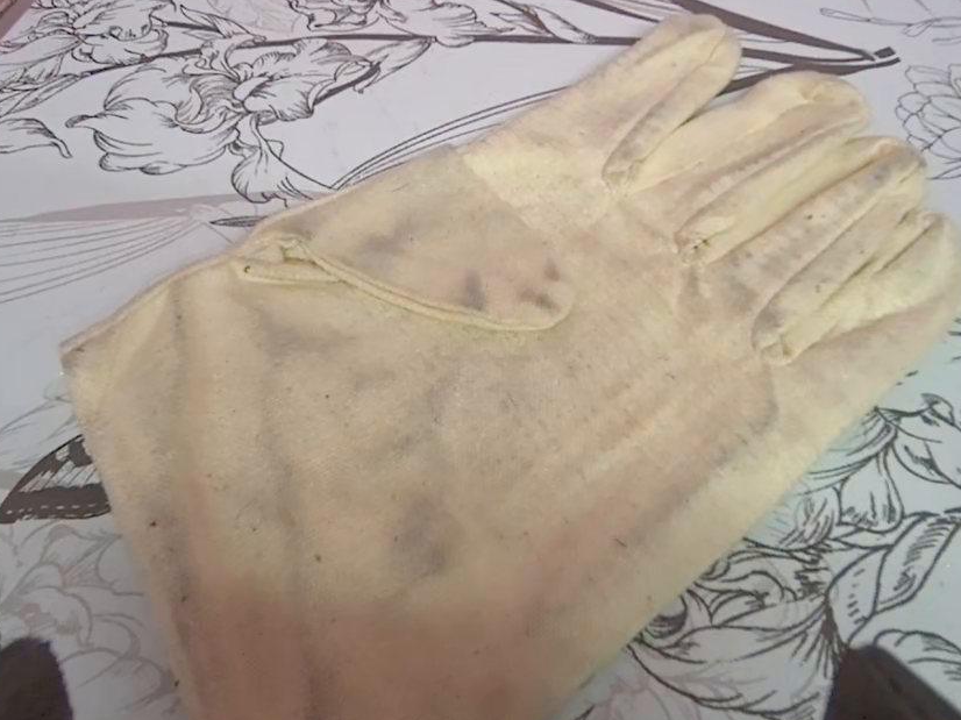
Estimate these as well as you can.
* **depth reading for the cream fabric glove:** 187 mm
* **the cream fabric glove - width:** 132 mm
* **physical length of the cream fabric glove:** 219 mm
